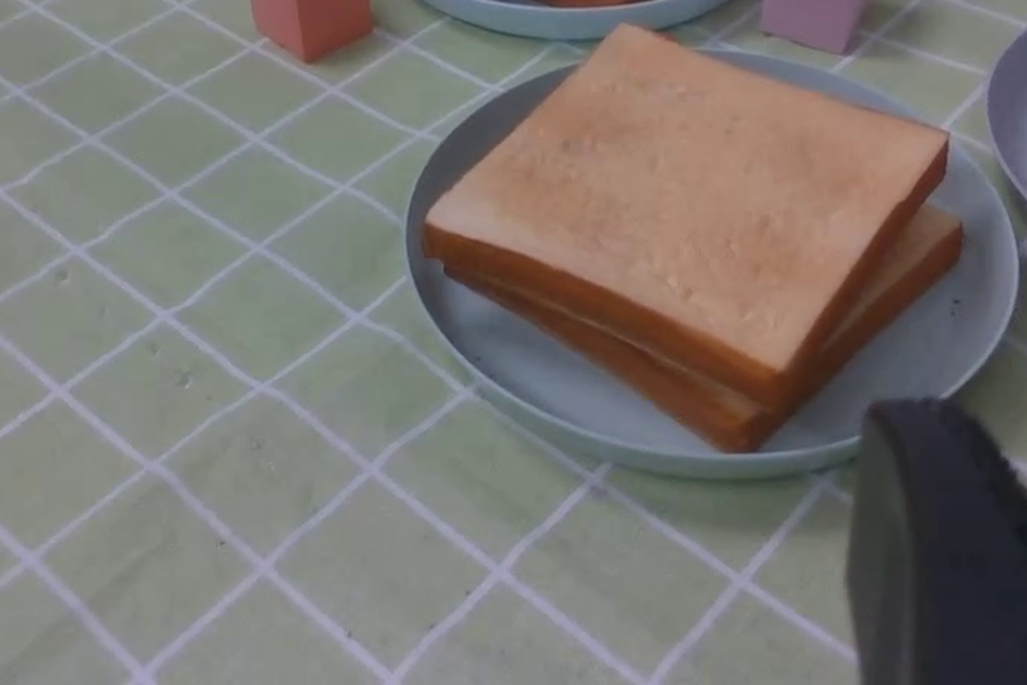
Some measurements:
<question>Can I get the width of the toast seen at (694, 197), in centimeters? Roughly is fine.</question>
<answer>~11 centimeters</answer>
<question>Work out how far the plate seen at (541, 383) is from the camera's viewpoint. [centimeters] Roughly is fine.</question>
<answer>~40 centimeters</answer>
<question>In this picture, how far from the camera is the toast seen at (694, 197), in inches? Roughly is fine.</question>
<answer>~15 inches</answer>
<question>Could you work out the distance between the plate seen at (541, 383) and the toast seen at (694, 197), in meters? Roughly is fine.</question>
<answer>~0.07 meters</answer>
